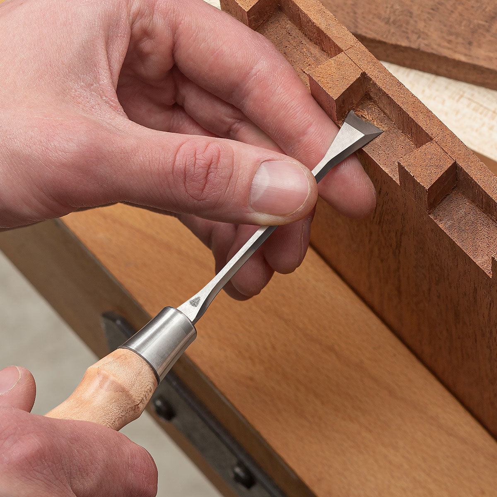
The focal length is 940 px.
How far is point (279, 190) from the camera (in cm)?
31.4
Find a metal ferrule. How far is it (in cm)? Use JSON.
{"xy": [163, 340], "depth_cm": 29.4}
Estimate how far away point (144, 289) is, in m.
0.410
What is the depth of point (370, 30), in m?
0.402
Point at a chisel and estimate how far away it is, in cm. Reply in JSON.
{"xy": [173, 324], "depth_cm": 29.6}
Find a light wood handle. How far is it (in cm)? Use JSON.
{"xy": [110, 391], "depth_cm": 28.5}
